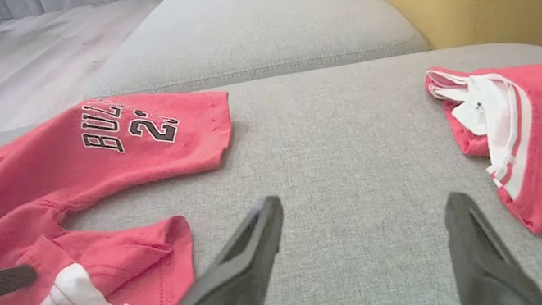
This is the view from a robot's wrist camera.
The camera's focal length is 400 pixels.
| the point at (295, 146) distance from the point at (292, 104) (mm) | 78 |
| closer to viewer the point at (292, 104) vs the point at (345, 201) | point at (345, 201) |
| the point at (295, 146) range from camera (mm) | 303 |
| the point at (531, 264) depth (mm) | 176 |
| dist the point at (531, 264) to the point at (358, 263) (mm) | 87 |
| camera range gap the point at (108, 22) over the point at (358, 263) (mm) | 2719 |
